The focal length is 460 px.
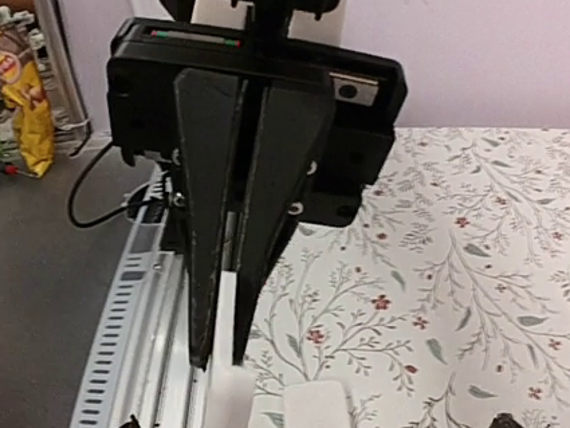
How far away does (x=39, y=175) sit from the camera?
2.242ft

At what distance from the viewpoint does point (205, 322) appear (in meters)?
0.11

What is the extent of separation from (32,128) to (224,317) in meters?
0.70

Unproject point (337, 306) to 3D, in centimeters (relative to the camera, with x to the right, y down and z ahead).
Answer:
(5.2, 9.3, 45.2)

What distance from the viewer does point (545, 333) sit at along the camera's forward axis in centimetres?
39.5

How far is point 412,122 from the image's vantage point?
76.8 cm

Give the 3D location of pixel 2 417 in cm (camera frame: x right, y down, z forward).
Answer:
(-28.3, 20.1, 36.5)

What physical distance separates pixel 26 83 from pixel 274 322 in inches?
22.25

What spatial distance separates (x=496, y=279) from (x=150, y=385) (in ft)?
1.22

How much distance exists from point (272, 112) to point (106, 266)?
45.8 centimetres

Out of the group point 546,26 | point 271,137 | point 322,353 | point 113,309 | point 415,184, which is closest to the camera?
point 271,137

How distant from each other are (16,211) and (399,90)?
65.4cm

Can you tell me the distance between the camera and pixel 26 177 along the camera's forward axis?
27.28 inches

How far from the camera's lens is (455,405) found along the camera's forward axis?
0.35 metres

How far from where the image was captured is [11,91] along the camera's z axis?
613 millimetres

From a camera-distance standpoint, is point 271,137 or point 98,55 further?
point 98,55

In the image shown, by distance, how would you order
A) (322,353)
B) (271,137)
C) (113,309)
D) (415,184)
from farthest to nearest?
(415,184) → (113,309) → (322,353) → (271,137)

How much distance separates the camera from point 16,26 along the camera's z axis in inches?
25.97

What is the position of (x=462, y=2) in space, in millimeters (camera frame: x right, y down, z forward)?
(273, -332, 626)

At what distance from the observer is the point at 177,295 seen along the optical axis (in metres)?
0.48

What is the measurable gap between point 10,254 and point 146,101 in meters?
0.54

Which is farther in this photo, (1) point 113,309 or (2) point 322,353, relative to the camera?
(1) point 113,309

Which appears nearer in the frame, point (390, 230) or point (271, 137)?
point (271, 137)
